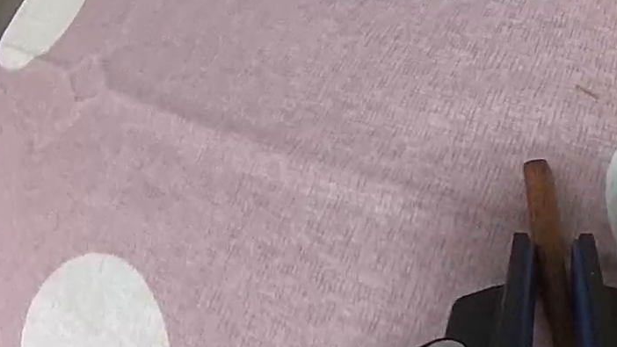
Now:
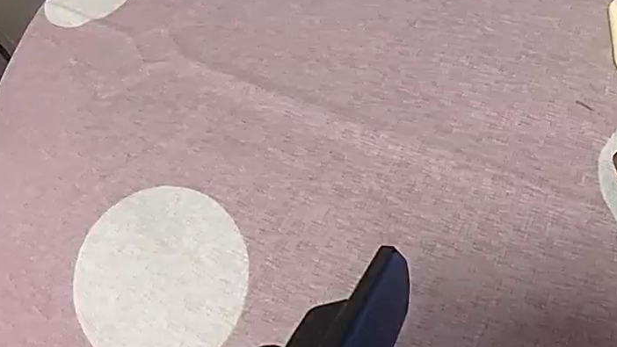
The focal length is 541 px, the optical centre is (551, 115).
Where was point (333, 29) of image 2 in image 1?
[268, 25]
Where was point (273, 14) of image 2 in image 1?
[205, 17]
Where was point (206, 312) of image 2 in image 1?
out of view
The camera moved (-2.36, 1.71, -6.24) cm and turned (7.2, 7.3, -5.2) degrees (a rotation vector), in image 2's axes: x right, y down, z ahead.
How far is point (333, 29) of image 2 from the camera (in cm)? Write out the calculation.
In image 1: (268, 25)
Lens distortion: too large to triangulate
Depth by eye ≈ 22.5 cm
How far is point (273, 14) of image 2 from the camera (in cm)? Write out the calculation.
In image 1: (205, 17)
Lens distortion: too large to triangulate
Depth by eye ≈ 22.4 cm
